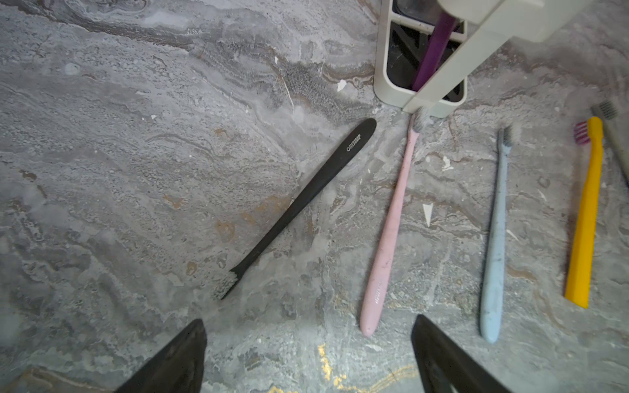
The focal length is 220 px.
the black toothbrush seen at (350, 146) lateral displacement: right by 35 mm
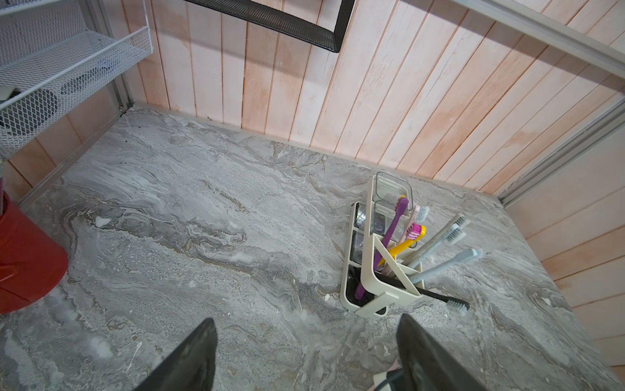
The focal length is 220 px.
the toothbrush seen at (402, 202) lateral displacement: right by 133 mm
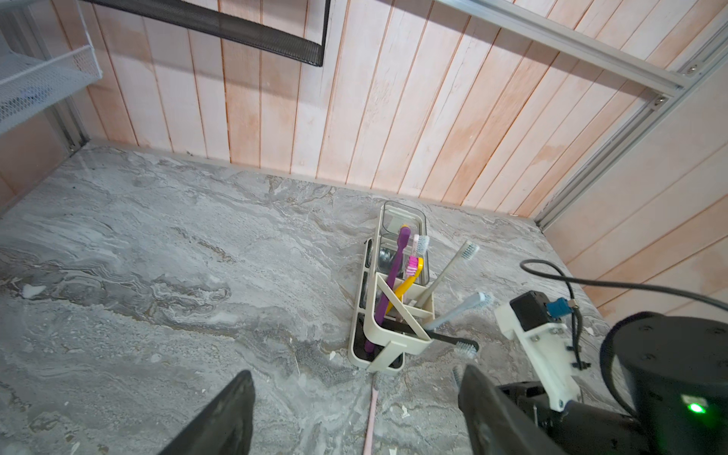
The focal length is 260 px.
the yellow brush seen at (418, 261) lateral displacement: right by 61 mm
